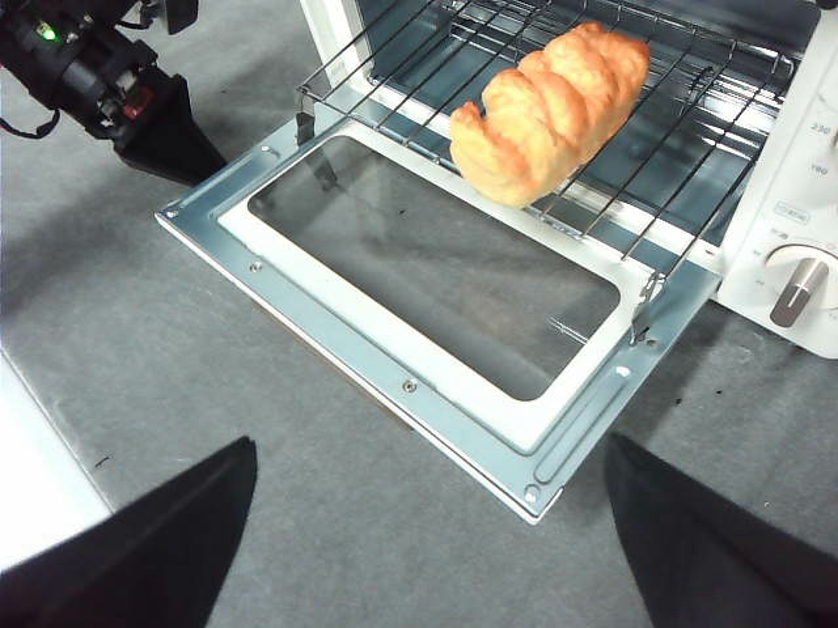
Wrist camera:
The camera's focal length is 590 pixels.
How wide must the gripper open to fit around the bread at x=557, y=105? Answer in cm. Close to 5.7 cm.
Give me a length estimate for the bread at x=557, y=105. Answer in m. It measures roughly 0.101 m.
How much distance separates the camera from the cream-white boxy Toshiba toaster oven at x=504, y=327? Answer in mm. Looks like 359 mm.
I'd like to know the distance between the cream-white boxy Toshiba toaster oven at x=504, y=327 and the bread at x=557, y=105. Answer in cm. They're about 13.8 cm apart.
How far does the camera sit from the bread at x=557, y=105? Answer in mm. 268 mm, roughly.
